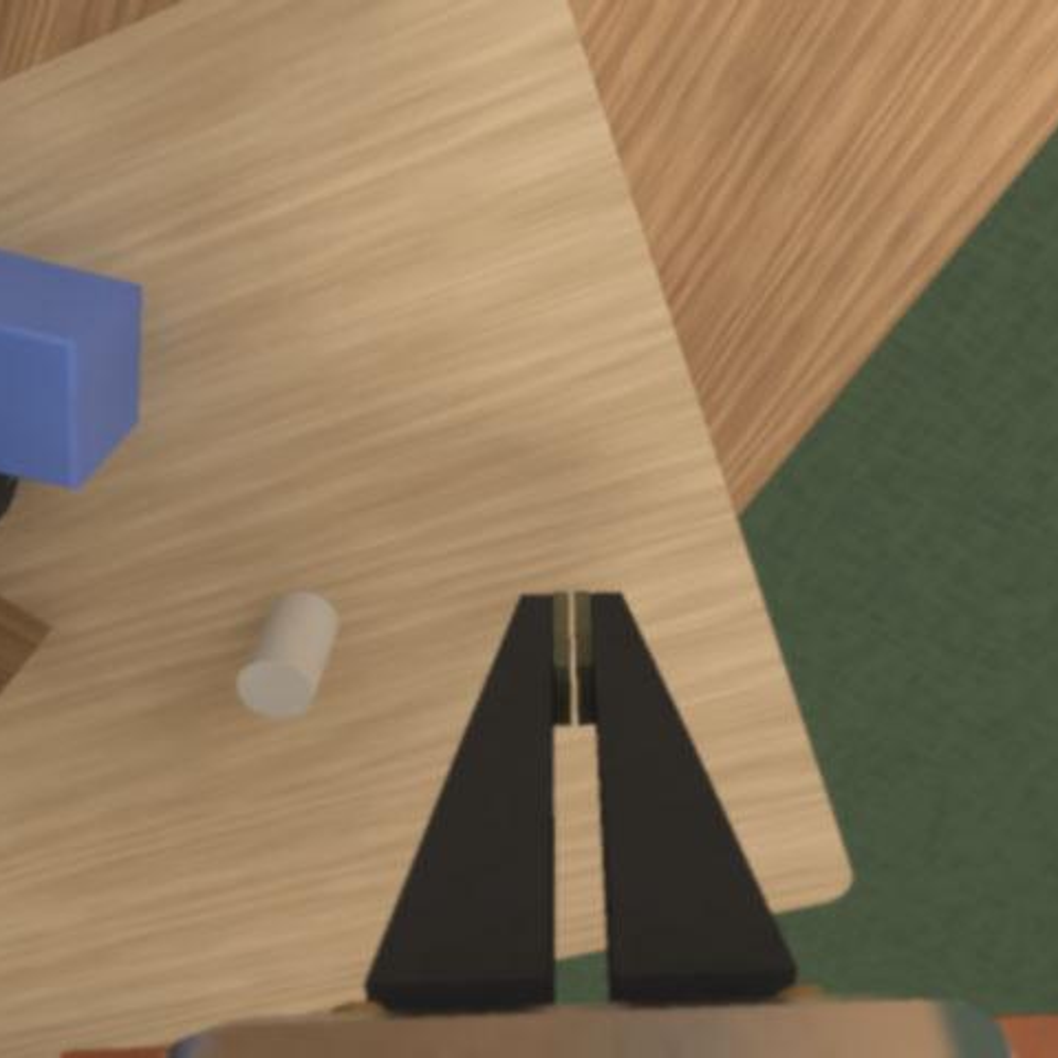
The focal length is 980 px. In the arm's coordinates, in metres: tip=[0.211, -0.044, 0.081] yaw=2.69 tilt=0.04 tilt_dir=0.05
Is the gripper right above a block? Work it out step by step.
Block: at (16, 364)
Spot straight below the gripper: (580, 371)
Offset right in the picture: about -0.105 m
Offset up in the picture: about 0.017 m
Picture right, in the arm's axes = (cos(yaw), sin(yaw)) = (cos(2.69), sin(2.69)) = (-0.900, 0.436)
Picture up, in the arm's axes = (-sin(yaw), cos(yaw)) = (-0.436, -0.900)
Move = offset right * picture right + offset up * picture up = -0.105 * (-0.900, 0.436) + 0.017 * (-0.436, -0.900) = (0.087, -0.061) m
Target = tip + move = (0.211, -0.044) + (0.087, -0.061) = (0.298, -0.105) m
Length of the move = sqrt(0.087^2 + (-0.061)^2) = 0.106 m
Lined up (within 0.02 m)? 0.106 >= 0.02, so no
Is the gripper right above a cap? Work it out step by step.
Cap: at (289, 655)
Spot straight below the gripper: (580, 371)
Offset right in the picture: about -0.070 m
Offset up in the picture: about -0.060 m
Picture right, in the arm's axes = (cos(yaw), sin(yaw)) = (cos(2.69), sin(2.69)) = (-0.900, 0.436)
Picture up, in the arm's axes = (-sin(yaw), cos(yaw)) = (-0.436, -0.900)
Move = offset right * picture right + offset up * picture up = -0.070 * (-0.900, 0.436) + (-0.060) * (-0.436, -0.900) = (0.089, 0.023) m
Target = tip + move = (0.211, -0.044) + (0.089, 0.023) = (0.300, -0.021) m
Length of the move = sqrt(0.089^2 + 0.023^2) = 0.092 m
Lined up (within 0.02 m)? 0.092 >= 0.02, so no
